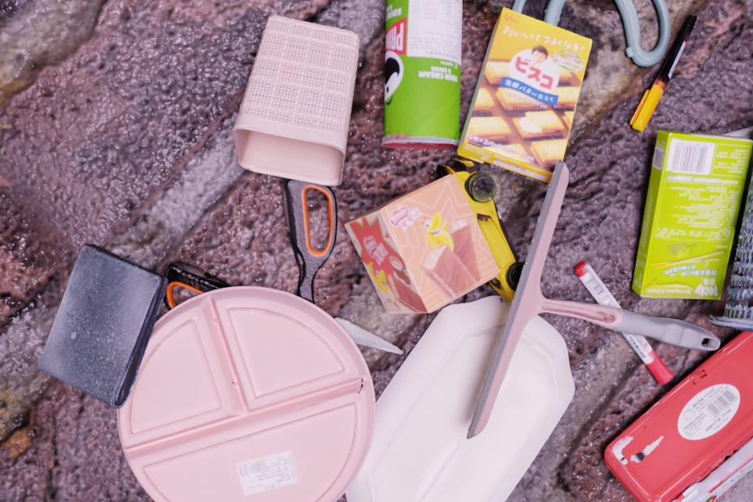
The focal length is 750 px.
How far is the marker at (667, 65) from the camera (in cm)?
71.7
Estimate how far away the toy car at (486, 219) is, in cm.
67.7
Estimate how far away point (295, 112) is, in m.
0.589
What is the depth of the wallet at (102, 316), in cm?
64.9
